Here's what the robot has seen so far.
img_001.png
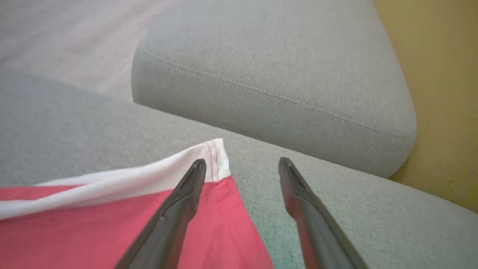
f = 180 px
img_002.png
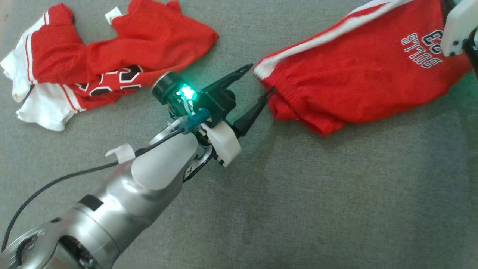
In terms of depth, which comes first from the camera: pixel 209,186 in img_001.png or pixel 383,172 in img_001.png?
pixel 209,186 in img_001.png
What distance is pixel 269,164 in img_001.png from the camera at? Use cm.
19.0
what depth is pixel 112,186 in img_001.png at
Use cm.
12.8
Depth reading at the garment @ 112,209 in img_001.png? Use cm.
12.7
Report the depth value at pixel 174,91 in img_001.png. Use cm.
32.0
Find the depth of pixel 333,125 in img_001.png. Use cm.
30.4
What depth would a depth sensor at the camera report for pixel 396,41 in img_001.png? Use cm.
49.6
